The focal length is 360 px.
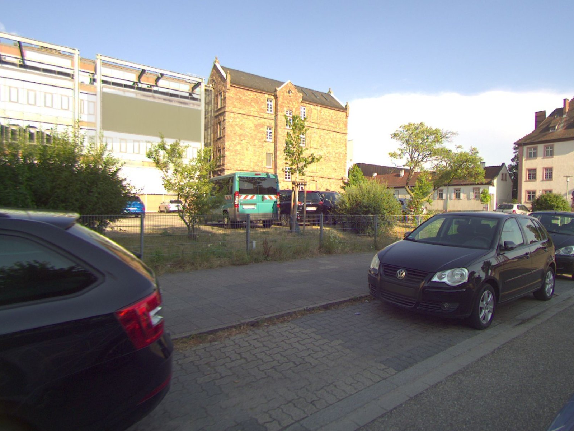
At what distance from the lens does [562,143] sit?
5063 centimetres

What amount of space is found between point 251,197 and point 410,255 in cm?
985

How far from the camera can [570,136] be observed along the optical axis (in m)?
49.6

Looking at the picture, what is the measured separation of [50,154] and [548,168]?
6348 centimetres

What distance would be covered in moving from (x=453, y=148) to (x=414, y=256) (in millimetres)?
13994

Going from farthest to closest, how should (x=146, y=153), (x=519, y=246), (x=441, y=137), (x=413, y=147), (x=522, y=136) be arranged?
(x=522, y=136) → (x=413, y=147) → (x=441, y=137) → (x=146, y=153) → (x=519, y=246)

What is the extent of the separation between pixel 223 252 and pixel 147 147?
146 inches

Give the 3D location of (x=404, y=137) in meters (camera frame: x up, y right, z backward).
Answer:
(3.36, 5.28, -15.77)

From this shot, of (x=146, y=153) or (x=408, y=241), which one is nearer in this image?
(x=408, y=241)

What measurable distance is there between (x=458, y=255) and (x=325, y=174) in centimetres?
5461

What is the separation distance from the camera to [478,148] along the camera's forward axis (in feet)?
53.9

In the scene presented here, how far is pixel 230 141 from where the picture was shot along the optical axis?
162 feet

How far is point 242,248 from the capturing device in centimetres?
958

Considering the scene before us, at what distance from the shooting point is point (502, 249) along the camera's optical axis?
481 cm

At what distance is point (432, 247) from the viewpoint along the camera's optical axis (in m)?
4.89

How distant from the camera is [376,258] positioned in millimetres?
5339

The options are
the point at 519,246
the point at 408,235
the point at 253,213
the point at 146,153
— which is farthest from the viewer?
the point at 146,153

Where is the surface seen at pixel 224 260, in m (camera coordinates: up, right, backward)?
(-1.00, -1.45, -8.34)

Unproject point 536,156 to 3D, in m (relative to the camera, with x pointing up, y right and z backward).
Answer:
(8.77, 38.78, -53.43)

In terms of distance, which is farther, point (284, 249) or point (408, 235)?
point (284, 249)

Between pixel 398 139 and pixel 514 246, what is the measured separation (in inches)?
510

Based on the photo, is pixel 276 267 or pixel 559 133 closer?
pixel 276 267

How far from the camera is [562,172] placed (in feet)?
166
